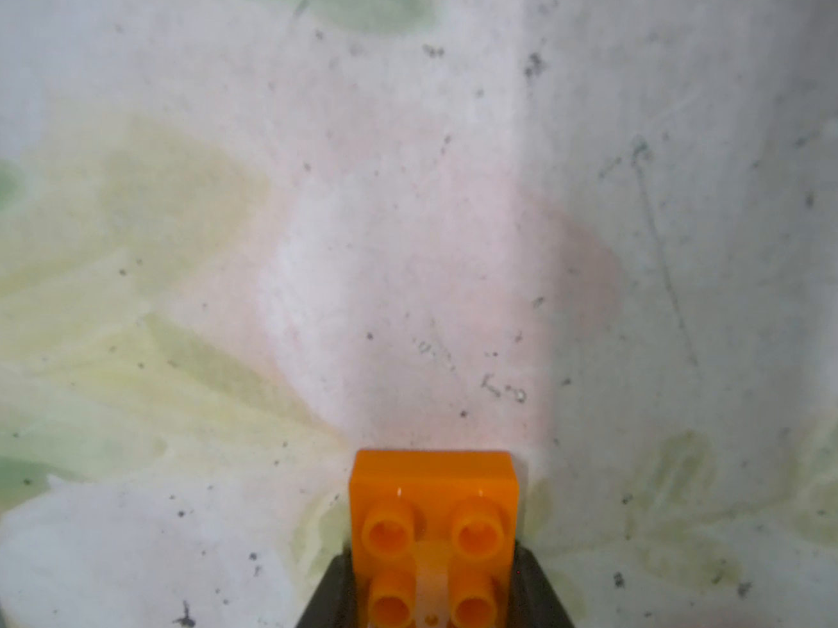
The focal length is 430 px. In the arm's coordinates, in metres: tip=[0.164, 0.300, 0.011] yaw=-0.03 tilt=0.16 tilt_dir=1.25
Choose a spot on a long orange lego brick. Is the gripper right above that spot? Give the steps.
Long orange lego brick: at (434, 481)
Where the gripper would land: (427, 577)
Error right in the image ~ 0.000 m
Error up in the image ~ 0.027 m
Image right, in the arm's axes = (cos(yaw), sin(yaw)) = (cos(-0.03), sin(-0.03)) = (1.000, -0.030)
Image up, in the arm's axes = (-sin(yaw), cos(yaw)) = (0.030, 1.000)
Move = error right * image right + error up * image up = 0.000 * (1.000, -0.030) + 0.027 * (0.030, 1.000) = (0.001, 0.027) m
New position = tip + move = (0.164, 0.300) + (0.001, 0.027) = (0.165, 0.327) m
Length of the move = sqrt(0.001**2 + 0.027**2) = 0.027 m
Lined up (within 0.02 m)? 0.027 >= 0.02, so no
